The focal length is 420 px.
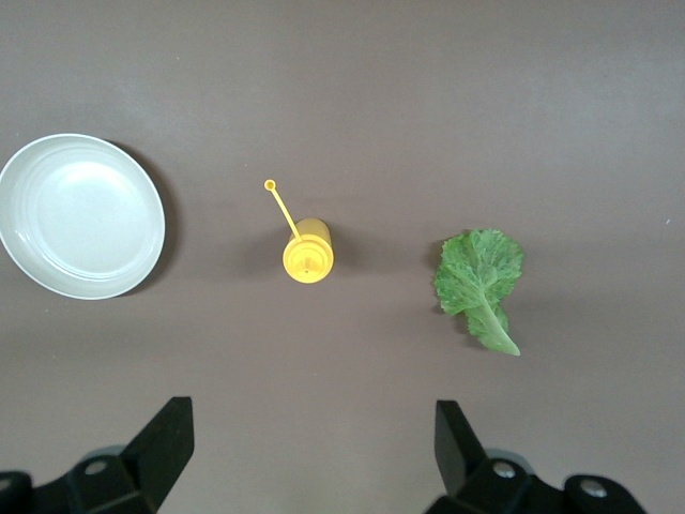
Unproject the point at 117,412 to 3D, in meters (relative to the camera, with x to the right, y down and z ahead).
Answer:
(-0.321, 0.217, 0.578)

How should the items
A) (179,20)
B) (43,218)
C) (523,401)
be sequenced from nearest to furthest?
(179,20), (43,218), (523,401)

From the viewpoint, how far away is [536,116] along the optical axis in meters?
0.506

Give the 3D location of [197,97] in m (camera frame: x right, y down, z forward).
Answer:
(-0.177, -0.192, 0.492)

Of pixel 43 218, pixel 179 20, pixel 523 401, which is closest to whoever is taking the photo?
pixel 179 20

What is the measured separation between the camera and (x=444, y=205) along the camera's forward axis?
1.729ft

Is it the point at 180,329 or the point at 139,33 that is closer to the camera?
the point at 139,33

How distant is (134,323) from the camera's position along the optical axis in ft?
1.807

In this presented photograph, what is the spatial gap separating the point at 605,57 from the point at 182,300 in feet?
1.995

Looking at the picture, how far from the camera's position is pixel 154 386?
1.873 feet

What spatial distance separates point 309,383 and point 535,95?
473 mm

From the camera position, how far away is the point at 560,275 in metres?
0.551

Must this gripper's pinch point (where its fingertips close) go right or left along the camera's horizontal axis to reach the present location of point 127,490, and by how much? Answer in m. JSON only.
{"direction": "left", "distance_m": 0.042}

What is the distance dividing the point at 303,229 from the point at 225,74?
0.708 feet

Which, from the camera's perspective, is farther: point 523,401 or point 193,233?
point 523,401

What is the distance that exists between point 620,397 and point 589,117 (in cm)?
39.7

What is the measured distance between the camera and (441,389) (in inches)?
22.95

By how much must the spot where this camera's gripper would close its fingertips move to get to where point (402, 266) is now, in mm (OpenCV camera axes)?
(86, -50, 379)

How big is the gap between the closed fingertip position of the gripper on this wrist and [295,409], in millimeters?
451

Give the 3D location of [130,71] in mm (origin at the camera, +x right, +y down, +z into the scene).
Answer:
(-254, -221, 484)

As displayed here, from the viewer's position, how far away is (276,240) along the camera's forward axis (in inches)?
20.92

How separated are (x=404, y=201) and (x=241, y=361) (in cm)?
30.6

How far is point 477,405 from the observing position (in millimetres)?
590

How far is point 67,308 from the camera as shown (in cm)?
54.4

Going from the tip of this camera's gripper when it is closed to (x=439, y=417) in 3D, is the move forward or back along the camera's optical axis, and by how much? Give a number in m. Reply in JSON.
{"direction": "back", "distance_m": 0.023}

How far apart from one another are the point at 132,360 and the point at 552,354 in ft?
1.907

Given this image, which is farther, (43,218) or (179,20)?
(43,218)
